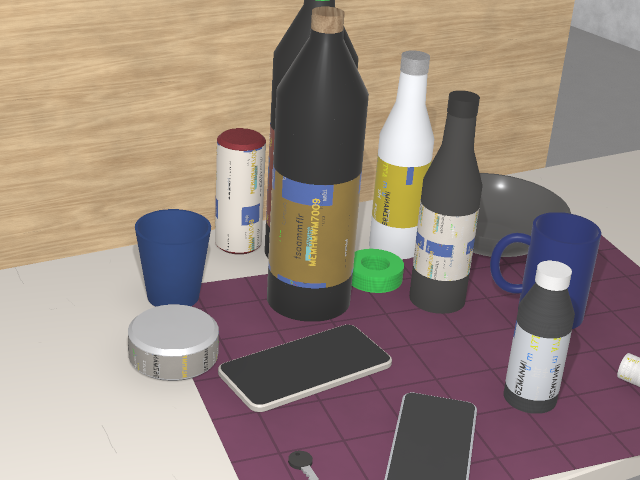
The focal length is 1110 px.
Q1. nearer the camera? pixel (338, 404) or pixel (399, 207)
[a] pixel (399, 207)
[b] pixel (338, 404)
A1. b

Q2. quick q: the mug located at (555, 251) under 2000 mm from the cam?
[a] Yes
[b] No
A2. a

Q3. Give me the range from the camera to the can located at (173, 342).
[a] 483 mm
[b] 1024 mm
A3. b

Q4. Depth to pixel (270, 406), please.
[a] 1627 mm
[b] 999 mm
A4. b

